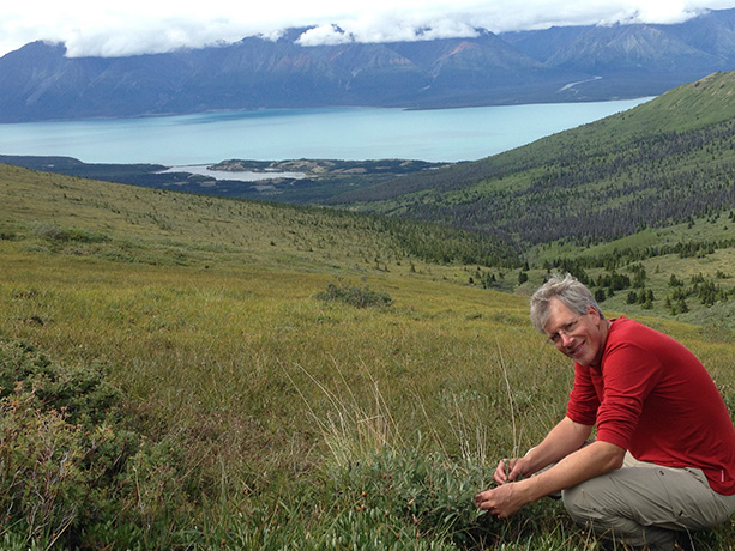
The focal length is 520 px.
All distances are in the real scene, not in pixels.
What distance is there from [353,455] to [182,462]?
4.69ft

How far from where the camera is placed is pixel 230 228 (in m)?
69.8

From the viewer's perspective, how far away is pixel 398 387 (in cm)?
747

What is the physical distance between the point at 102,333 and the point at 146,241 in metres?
33.2

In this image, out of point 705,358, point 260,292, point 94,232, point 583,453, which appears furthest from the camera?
point 94,232

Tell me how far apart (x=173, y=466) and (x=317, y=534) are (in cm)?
170

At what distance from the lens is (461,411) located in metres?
5.96

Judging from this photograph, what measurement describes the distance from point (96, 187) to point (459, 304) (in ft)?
213

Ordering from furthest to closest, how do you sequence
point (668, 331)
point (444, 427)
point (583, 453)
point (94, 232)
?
point (94, 232) → point (668, 331) → point (444, 427) → point (583, 453)

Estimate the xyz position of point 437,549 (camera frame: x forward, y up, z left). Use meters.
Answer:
(2.83, -1.49, -0.38)

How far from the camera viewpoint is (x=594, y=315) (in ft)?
11.6

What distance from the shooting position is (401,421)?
19.0 ft

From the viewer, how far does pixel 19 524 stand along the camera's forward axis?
3.02 m

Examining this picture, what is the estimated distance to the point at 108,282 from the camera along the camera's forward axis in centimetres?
1858

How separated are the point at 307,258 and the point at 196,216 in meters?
27.1

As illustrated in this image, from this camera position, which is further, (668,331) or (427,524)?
(668,331)

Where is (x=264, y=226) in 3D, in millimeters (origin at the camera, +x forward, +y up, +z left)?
(79730, 7194, 15086)

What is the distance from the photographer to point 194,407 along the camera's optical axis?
19.2 feet

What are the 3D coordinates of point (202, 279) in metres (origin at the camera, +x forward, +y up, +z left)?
(23.52, -0.19, 7.10)

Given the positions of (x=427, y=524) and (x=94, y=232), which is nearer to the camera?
(x=427, y=524)

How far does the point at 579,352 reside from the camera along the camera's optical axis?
3.59 m

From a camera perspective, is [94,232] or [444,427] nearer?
[444,427]

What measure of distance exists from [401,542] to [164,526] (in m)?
1.39
